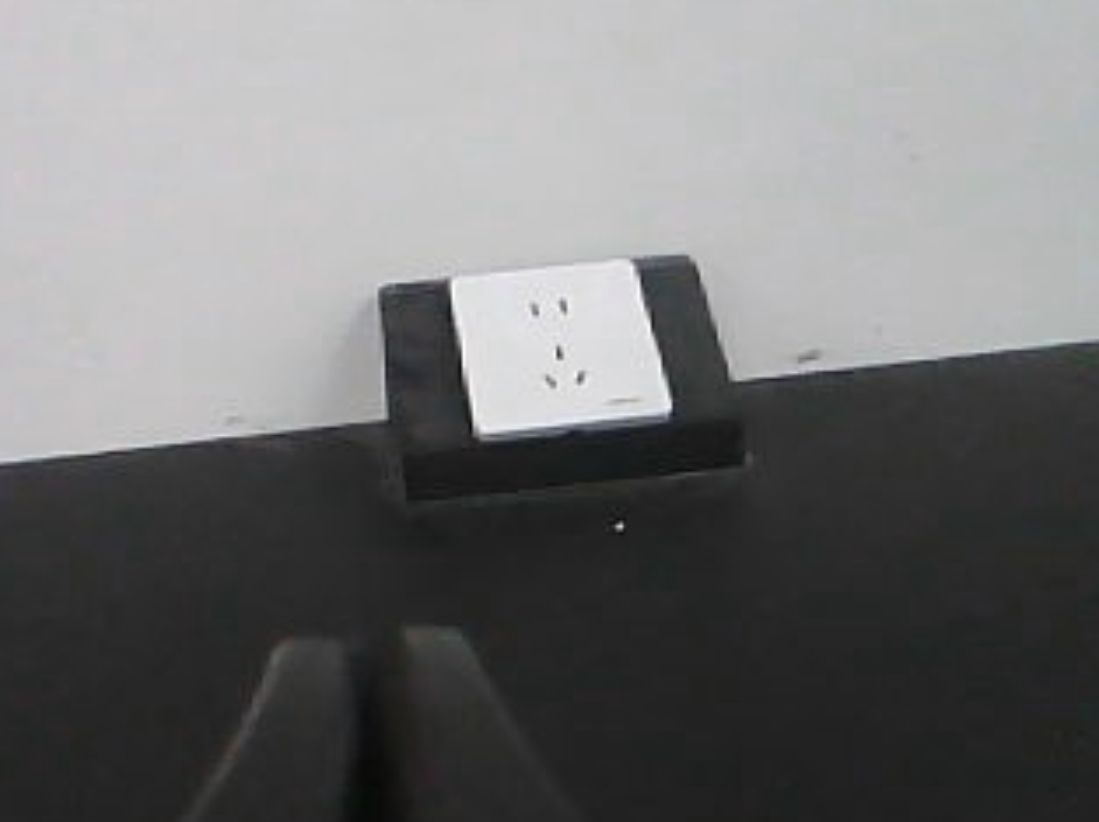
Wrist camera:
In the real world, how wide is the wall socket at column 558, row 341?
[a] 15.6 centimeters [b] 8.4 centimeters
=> b
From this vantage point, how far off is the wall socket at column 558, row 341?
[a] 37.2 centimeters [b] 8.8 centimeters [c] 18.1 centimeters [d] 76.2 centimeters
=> d
